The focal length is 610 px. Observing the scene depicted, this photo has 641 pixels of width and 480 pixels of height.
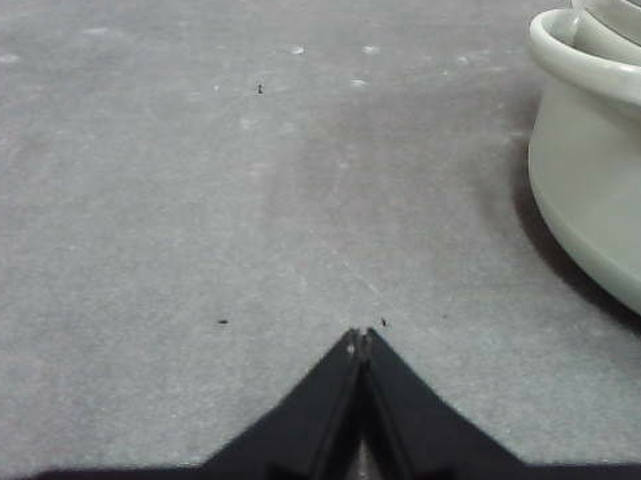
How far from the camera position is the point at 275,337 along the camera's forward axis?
0.874 ft

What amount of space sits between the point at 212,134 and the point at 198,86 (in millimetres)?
80

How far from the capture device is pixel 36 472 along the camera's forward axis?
0.723 feet

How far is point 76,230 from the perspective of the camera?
329 millimetres

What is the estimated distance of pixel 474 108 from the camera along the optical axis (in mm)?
439

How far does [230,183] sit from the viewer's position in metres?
0.363

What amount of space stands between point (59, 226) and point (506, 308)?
234 mm

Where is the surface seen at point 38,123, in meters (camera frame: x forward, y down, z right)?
(0.425, -0.079, -0.190)

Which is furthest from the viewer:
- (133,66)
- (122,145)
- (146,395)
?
(133,66)

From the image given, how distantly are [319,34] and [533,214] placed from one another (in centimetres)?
31.2

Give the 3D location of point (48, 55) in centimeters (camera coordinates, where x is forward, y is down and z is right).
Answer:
(52.2, -15.4, -22.6)

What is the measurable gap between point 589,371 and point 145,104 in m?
0.347

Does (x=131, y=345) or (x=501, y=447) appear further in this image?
(x=131, y=345)

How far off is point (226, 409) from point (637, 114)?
18.7 centimetres

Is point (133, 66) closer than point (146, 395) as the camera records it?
No

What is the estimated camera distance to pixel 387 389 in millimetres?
100

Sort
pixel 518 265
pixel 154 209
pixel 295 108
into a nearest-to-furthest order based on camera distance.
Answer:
pixel 518 265, pixel 154 209, pixel 295 108

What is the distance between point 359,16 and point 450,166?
0.942ft

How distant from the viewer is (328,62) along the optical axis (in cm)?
50.9

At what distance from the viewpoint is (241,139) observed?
407 millimetres

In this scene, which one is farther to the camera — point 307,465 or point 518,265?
point 518,265

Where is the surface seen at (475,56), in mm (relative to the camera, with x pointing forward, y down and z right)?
(518, -160, 135)

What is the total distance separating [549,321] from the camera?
270 millimetres
